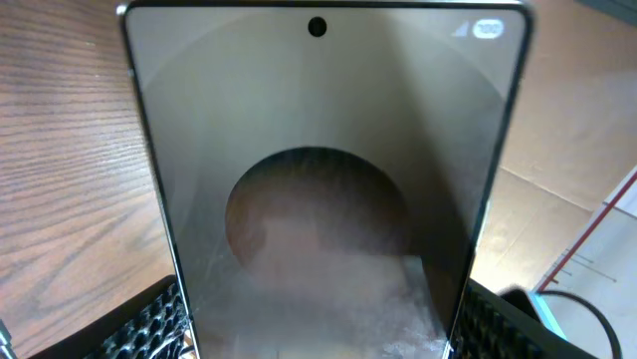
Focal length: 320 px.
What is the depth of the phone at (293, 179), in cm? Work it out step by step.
Real span ≈ 7.6 cm
Edges: (155, 179), (492, 179)
Span in the image = 492 - 155 = 337 px
Distance = focal length · real span / span in the image = 320 · 7.6 / 337 = 7.2 cm
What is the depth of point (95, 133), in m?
0.181
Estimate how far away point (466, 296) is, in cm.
8.9
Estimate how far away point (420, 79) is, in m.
0.063
